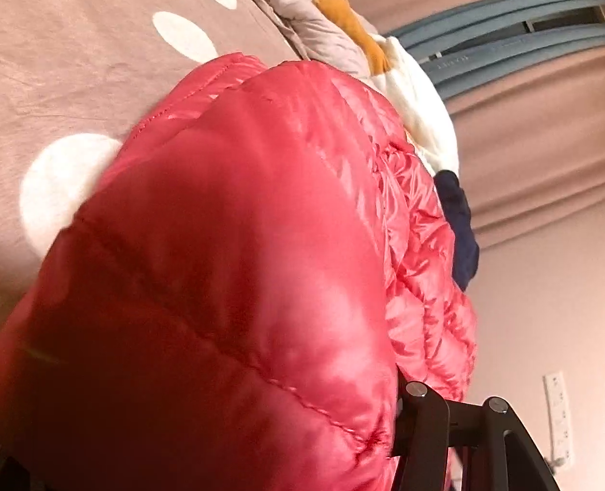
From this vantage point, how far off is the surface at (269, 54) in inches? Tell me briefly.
That's 12.4 in.
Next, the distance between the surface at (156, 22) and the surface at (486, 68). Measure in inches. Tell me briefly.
Somewhere around 54.5 in.
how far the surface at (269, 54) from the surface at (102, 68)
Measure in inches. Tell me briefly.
I'd say 10.6 in.
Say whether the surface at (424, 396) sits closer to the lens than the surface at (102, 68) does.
Yes
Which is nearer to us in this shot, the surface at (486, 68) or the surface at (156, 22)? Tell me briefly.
Pretty sure it's the surface at (156, 22).
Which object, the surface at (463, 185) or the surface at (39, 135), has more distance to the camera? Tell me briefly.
The surface at (463, 185) is further.
